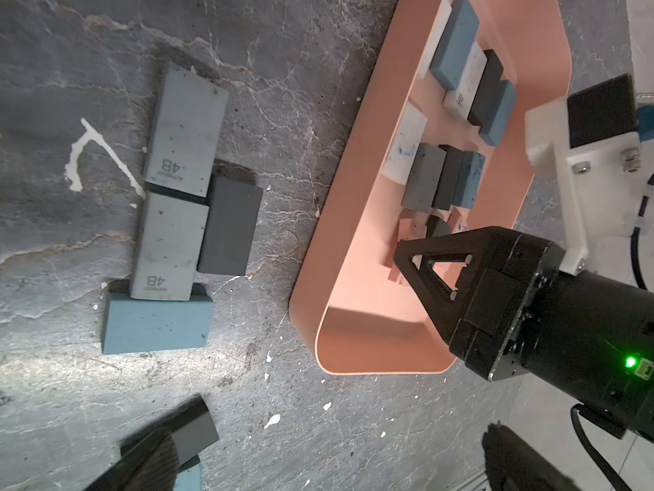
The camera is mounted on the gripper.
Which way must the light blue eraser seen at (494, 124) move to reach the dark grey eraser seen at (234, 198), left or right?
[A] left
[B] right
Answer:
A
Would a person carrying the dark grey eraser seen at (234, 198) over to the dark block seen at (488, 89) have to move it toward the right or the left side of the photo?
[A] right
[B] left
Answer:
A
If the camera-carrying gripper advances 100 mm, do the fingertips travel past the point even with the light blue eraser seen at (494, 124)?
[A] No
[B] Yes
Answer:
A
which way does the dark block seen at (488, 89) move in the image to get to the dark grey eraser seen at (234, 198), up or down?
[A] up
[B] down
Answer:
B
If the dark grey eraser seen at (234, 198) were pushed to the light blue eraser seen at (494, 124), would it move closer to the viewer or farther from the viewer?
[A] closer
[B] farther
Answer:
B
camera-relative depth of the dark grey eraser seen at (234, 198) versus the dark block seen at (488, 89): closer or farther?
[A] farther
[B] closer
Answer:
B
